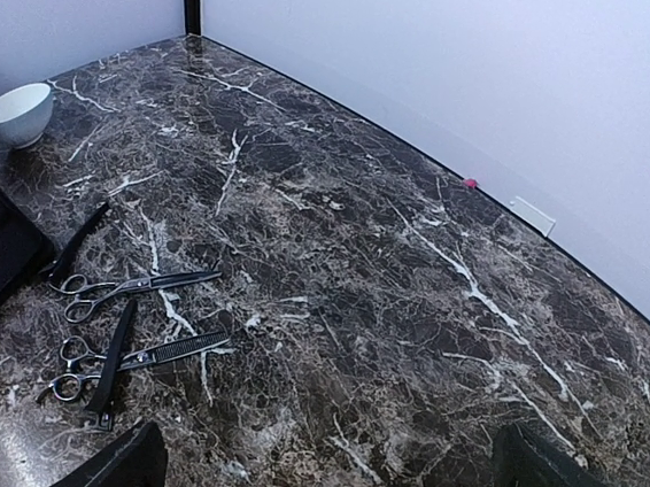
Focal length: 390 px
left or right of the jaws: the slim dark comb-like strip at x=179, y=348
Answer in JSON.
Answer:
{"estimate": "left"}
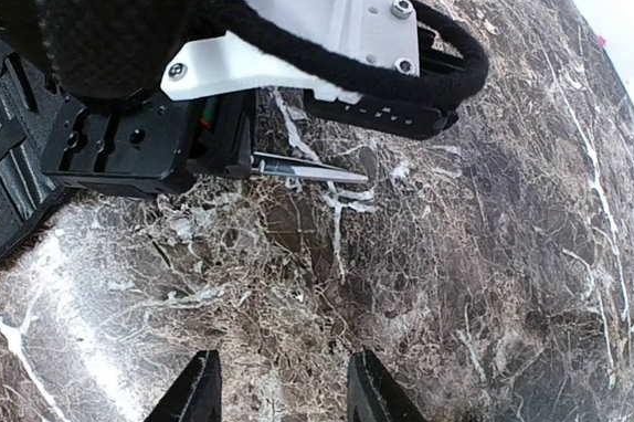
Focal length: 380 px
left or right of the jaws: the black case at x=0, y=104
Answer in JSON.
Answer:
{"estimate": "left"}
